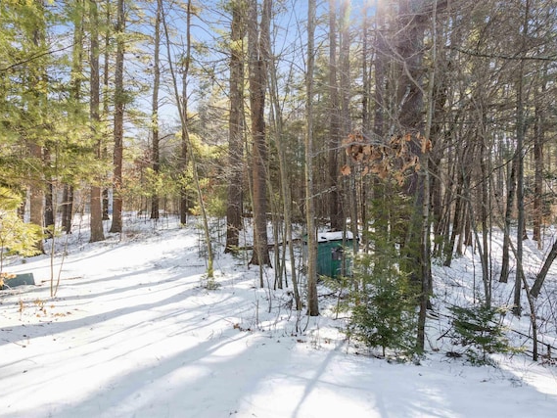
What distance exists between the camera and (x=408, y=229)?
466cm

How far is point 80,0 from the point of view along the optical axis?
4036 millimetres

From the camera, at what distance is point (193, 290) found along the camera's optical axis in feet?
22.8

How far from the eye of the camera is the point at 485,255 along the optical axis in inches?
279

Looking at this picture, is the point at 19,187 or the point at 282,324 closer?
the point at 282,324

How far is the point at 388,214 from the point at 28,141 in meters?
6.11

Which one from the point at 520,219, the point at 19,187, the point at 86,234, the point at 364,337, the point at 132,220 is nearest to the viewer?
the point at 364,337

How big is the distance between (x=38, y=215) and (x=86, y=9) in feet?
26.4

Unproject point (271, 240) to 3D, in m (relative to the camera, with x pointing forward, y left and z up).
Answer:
(11.60, 0.24, -1.10)

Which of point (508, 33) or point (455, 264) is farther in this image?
point (455, 264)

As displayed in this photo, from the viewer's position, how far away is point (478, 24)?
5346mm

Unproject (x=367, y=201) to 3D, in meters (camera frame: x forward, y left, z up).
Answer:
(5.78, -1.54, 0.14)

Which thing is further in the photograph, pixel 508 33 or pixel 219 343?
pixel 508 33

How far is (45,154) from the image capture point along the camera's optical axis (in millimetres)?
8790

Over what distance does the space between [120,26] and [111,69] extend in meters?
2.03

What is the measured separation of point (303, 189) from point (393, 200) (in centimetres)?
942

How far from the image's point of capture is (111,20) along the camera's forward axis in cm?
1294

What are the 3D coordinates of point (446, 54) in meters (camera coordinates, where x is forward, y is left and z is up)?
(5.36, -2.70, 2.48)

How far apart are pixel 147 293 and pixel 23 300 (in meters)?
2.03

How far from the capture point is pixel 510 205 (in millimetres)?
8120

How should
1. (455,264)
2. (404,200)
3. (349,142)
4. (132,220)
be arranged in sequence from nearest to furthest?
(349,142)
(404,200)
(455,264)
(132,220)

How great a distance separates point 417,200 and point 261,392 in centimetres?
380

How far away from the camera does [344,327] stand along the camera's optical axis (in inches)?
198
